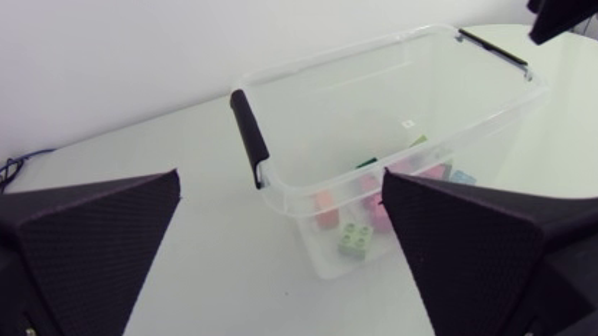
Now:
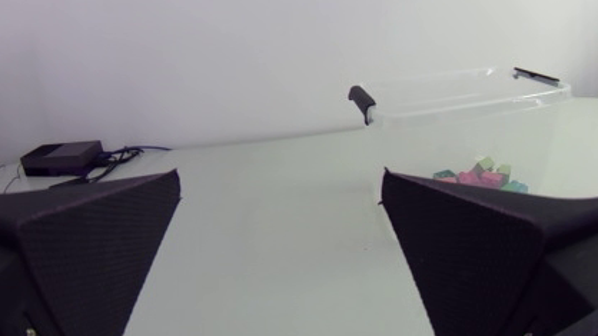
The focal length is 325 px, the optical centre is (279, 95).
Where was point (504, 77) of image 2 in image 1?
[441, 39]
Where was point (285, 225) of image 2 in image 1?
[188, 264]
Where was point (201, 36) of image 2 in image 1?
[50, 15]
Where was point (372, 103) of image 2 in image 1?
[263, 154]
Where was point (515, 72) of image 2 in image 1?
[459, 35]
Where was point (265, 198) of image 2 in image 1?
hidden
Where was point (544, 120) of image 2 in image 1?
[507, 125]
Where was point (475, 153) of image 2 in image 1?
hidden
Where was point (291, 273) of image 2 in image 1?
out of view
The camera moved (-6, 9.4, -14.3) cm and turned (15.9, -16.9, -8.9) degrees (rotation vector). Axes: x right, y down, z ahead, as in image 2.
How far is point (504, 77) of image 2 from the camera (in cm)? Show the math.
In image 1: (441, 39)
Lens distortion: too large to triangulate
Depth by eye ≈ 44.3 cm
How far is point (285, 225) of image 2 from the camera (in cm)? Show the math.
In image 1: (188, 264)
Lens distortion: too large to triangulate
Depth by eye ≈ 44.3 cm
